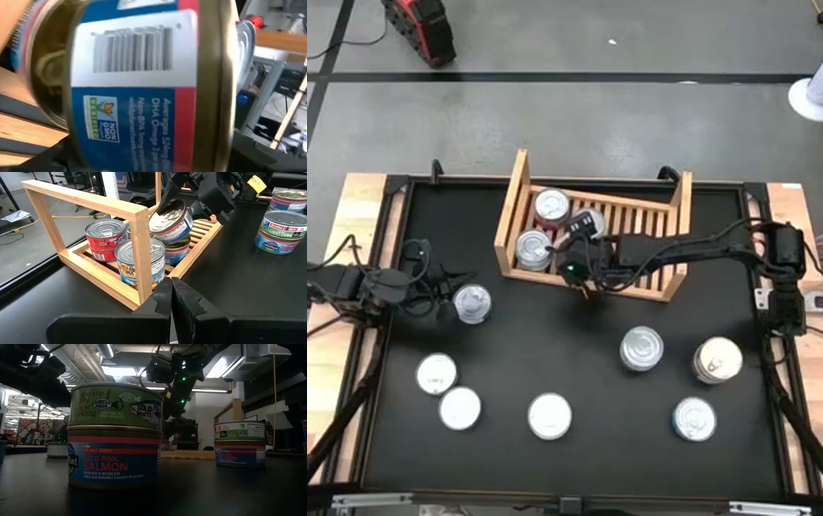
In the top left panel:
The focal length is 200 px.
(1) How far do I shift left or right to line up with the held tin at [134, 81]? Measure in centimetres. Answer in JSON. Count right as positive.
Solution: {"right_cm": -0.8}
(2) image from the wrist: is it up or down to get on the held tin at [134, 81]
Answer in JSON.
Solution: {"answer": "up"}
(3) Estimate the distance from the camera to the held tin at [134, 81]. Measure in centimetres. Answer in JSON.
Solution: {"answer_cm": 5.4}
